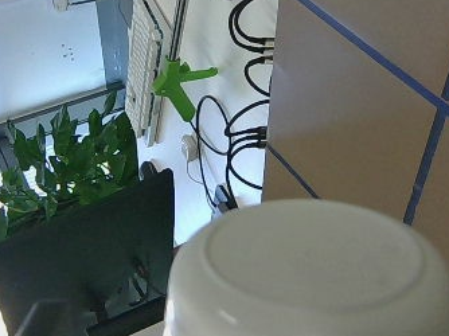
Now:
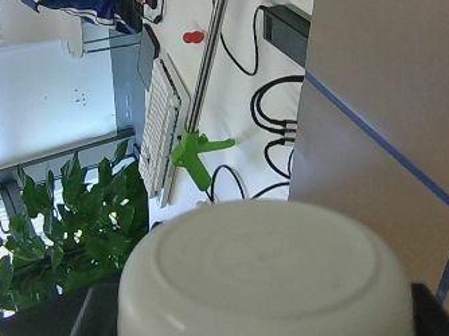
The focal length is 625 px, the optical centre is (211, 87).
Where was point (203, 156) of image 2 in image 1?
[186, 85]
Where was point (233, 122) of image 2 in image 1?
[214, 50]
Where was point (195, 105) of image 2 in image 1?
[175, 32]
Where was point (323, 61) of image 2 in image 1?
out of view
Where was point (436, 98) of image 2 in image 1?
out of view
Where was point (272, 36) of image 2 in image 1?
out of view
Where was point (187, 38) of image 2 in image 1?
out of view
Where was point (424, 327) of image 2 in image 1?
on the gripper
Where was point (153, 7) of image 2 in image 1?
out of view
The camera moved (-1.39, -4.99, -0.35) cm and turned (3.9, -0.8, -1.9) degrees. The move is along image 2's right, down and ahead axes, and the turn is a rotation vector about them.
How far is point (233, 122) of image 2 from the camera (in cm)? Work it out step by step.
Same point in image 1: (214, 50)
Lens distortion: small
Without the rotation = (214, 50) rotated by (-3.9, 0.8, 1.9) degrees = (223, 93)
Shift in y = 93 - 122 = -29 px
Pixels from centre = 93 - 87 = 6 px
Depth = (focal length * move down - pixels from centre * move ahead) / shift = (625 * (-4.99) - 6 * (-0.35)) / (-29) = (-3118.75 - (-2.1)) / (-29) = -3116.65 / (-29) = 107.5 cm
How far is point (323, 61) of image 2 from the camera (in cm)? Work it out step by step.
Same point in image 1: out of view, so can't triangulate
Depth by eye ~ 65.3 cm
